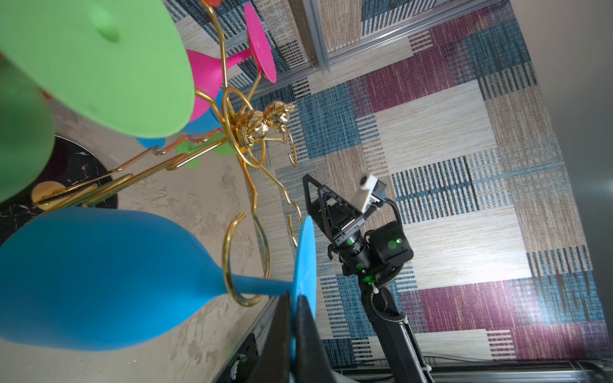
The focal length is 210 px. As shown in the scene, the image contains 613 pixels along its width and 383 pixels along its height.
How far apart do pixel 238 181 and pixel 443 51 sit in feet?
2.520

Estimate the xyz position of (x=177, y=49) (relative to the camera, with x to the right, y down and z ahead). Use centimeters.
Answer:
(-5.6, -6.1, 10.3)

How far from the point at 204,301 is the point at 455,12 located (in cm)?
94.2

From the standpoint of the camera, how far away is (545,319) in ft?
1.989

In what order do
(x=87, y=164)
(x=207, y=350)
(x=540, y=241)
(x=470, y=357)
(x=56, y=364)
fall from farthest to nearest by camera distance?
(x=470, y=357) > (x=540, y=241) > (x=207, y=350) > (x=87, y=164) > (x=56, y=364)

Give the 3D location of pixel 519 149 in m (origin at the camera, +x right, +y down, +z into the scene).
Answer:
(0.645, -0.095, 0.612)

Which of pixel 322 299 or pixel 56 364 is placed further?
pixel 322 299

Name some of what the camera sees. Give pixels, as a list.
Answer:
- blue wine glass (99, 275)

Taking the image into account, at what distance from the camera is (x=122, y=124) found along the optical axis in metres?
0.068

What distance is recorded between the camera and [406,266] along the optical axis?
2.300 feet

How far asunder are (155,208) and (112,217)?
326 millimetres

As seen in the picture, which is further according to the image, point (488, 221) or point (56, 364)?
point (488, 221)

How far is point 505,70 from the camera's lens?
62.5 centimetres

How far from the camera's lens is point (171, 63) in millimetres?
98

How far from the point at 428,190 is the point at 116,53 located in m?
0.780

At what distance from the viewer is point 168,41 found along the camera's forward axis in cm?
9.9

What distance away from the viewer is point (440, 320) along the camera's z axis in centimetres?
67.9

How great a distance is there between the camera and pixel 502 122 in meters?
0.624
